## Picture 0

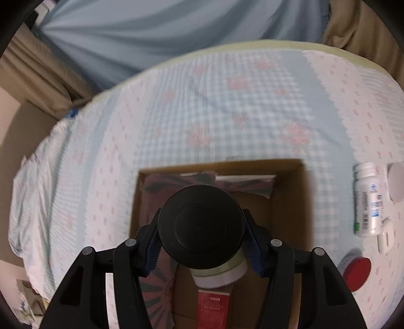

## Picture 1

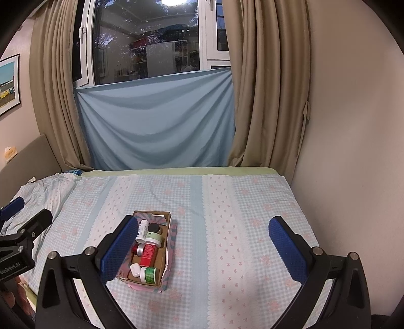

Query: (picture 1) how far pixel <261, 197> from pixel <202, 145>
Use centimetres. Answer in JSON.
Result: {"answer_cm": 60.7}
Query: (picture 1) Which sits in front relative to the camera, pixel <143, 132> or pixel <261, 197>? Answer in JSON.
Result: {"answer": "pixel <261, 197>"}
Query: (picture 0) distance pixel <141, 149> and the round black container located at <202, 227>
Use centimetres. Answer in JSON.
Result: {"answer_cm": 27.2}
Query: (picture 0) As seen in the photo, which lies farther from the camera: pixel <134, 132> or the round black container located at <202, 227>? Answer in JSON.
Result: {"answer": "pixel <134, 132>"}
